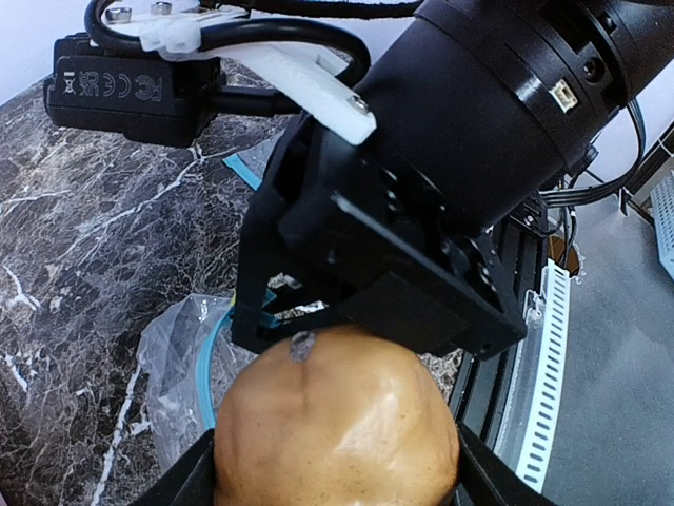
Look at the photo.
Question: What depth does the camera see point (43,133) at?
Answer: 346 mm

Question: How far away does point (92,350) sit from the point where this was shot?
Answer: 237 mm

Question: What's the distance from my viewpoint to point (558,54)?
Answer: 55 mm

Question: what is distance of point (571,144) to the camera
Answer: 67 mm

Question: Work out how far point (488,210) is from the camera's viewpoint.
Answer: 80 mm

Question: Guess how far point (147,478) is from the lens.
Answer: 198 mm

